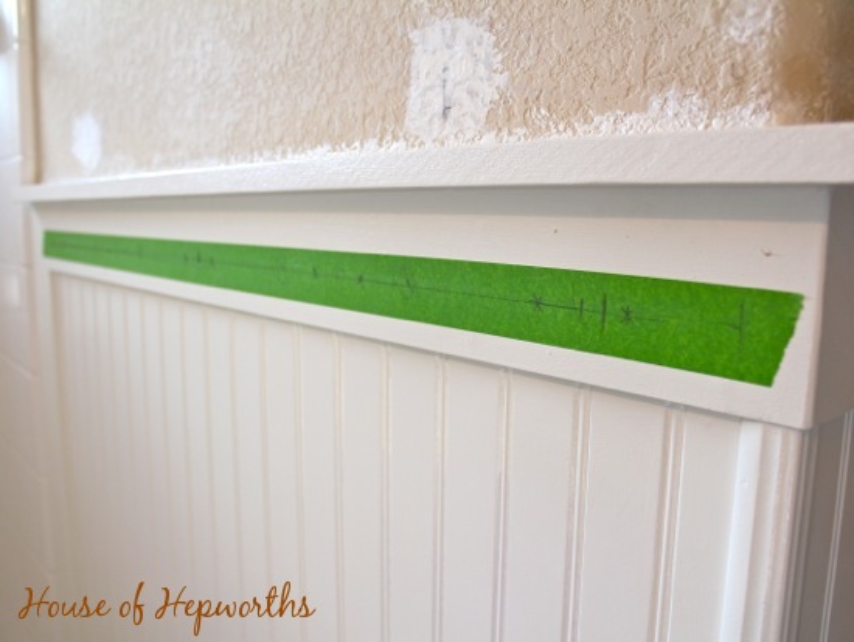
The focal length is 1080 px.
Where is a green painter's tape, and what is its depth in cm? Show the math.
Location: (491, 300)
Edges: (50, 244), (789, 338)
Size in the image = √((789 - 50)² + (338 - 244)²) = 745 px
Physical size ≈ 55.0 cm
Distance from the camera = focal length × physical size / size in the image = 1080 × 55.0 / 745 = 79.7 cm
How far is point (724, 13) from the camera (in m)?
0.699
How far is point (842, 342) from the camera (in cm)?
69.1
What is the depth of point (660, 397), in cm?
73.7
